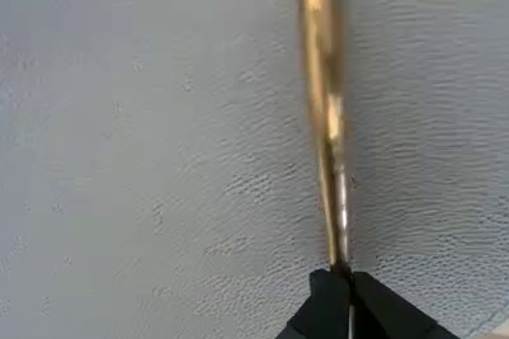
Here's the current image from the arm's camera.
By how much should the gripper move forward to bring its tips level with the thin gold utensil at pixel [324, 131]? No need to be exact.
1 centimeter
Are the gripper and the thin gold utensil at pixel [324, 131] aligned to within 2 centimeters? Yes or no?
no
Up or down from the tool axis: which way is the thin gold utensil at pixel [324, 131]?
up
